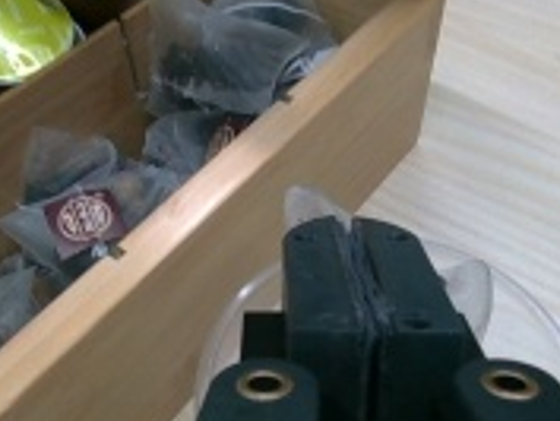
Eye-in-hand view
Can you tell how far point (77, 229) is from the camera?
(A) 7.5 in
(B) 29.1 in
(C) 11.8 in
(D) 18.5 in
A
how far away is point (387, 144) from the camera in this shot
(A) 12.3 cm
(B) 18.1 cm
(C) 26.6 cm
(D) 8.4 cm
C
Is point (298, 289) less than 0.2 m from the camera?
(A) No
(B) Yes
B
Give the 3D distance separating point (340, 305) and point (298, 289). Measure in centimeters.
0.7 cm
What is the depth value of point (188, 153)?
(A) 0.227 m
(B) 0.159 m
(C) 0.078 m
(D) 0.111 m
A
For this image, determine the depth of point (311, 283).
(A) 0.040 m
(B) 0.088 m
B
